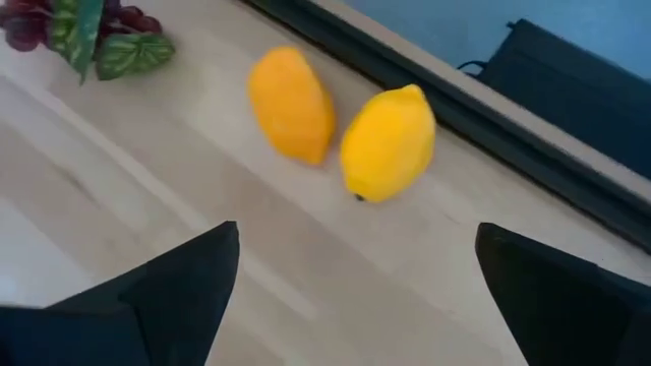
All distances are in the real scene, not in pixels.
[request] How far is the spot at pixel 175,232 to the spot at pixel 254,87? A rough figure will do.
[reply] My estimate is 13 cm.
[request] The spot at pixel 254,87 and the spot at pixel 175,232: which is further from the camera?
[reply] That's the spot at pixel 175,232.
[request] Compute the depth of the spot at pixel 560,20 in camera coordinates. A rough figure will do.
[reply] About 96 cm from the camera.
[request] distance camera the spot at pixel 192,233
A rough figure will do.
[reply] It's 24 cm away.
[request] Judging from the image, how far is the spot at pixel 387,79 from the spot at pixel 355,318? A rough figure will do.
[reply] Approximately 16 cm.
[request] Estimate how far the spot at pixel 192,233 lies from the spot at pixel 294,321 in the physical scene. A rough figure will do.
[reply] Roughly 10 cm in a straight line.
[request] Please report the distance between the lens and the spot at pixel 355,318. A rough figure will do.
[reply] Close to 22 cm.
